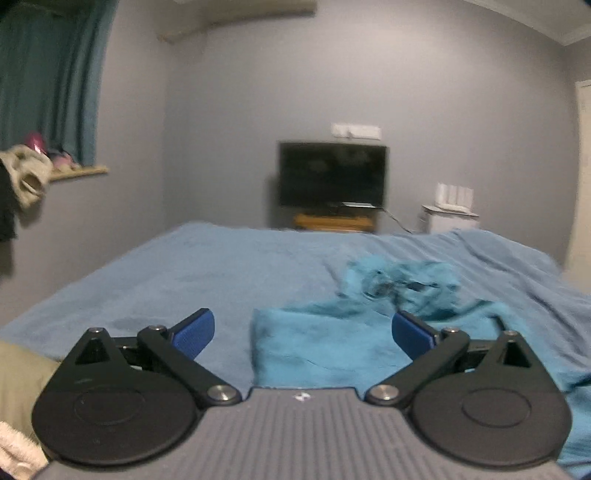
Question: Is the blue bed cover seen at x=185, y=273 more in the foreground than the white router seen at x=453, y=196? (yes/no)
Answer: yes

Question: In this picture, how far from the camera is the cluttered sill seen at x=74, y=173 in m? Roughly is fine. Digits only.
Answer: 1.2

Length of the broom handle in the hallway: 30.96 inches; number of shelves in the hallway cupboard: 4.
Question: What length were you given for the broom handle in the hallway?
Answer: 30.96 inches

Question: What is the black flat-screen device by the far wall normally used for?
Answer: It is normally used for watching shows, films and other video.

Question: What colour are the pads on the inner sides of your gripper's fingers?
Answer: Dark blue

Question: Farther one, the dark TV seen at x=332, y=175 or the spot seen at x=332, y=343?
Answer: dark TV

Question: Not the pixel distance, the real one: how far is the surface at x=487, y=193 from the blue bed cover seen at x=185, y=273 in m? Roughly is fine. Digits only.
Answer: 2.2

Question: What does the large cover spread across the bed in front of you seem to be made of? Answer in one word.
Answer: Fabric

